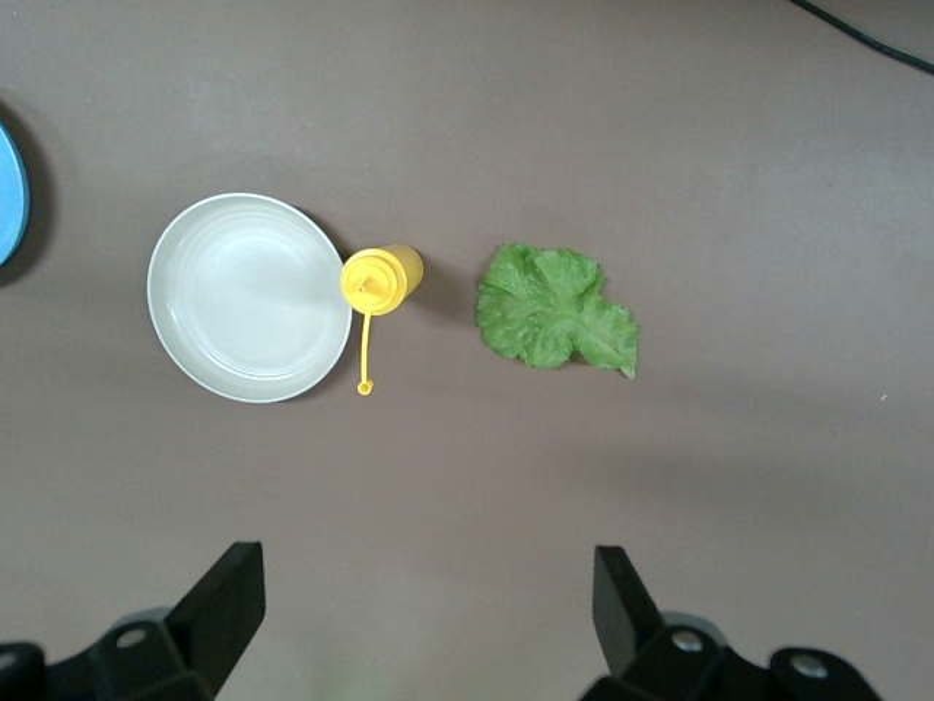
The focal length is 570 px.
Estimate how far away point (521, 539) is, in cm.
59.1
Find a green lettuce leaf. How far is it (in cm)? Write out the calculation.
Pixel: (556, 307)
Edges: (476, 301), (633, 316)
Span in the image = √((633 - 476)² + (316 - 301)²) = 158 px
Physical span ≈ 14.7 cm
Depth = focal length · physical span / span in the image = 570 · 14.7 / 158 = 53.0 cm
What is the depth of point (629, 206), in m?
0.511
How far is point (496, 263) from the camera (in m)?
0.517
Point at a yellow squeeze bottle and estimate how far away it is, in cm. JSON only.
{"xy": [380, 279], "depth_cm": 38.8}
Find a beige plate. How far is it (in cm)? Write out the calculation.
Pixel: (248, 295)
Edges: (227, 195), (267, 403)
Span in the image = √((267 - 227)² + (403 - 195)²) = 212 px
Physical span ≈ 19.7 cm
Depth = focal length · physical span / span in the image = 570 · 19.7 / 212 = 53.0 cm
